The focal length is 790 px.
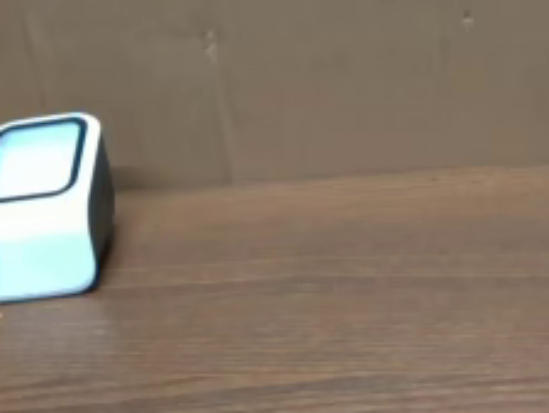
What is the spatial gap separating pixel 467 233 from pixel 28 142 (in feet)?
1.022

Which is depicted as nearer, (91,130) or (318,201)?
(91,130)

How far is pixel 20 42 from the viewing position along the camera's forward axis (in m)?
0.642

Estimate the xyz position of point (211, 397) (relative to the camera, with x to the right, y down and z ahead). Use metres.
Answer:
(-0.033, 0.098, 0.407)

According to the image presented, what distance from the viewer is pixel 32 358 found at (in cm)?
46.3

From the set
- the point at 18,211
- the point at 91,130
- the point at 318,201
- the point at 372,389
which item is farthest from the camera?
the point at 318,201

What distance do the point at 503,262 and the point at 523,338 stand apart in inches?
3.15

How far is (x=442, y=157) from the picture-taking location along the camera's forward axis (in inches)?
24.42

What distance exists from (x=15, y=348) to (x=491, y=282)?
28.8cm

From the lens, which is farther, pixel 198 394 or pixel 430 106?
pixel 430 106

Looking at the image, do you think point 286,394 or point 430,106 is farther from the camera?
point 430,106

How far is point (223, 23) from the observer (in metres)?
0.605

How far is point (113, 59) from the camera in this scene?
0.634 metres

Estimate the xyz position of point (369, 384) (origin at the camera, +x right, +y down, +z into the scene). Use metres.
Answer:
(0.048, 0.090, 0.401)

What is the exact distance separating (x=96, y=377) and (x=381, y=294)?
0.565 ft

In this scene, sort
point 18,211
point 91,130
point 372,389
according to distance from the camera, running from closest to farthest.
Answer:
point 372,389
point 18,211
point 91,130

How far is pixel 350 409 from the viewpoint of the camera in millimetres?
385

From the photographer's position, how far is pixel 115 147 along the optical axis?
669 mm

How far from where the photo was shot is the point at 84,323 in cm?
49.0

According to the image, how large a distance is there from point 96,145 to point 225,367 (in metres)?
0.203

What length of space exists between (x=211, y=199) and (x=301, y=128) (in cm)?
9.1

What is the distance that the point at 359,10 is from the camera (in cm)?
58.3

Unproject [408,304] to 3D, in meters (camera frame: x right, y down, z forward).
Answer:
(0.077, 0.057, 0.461)
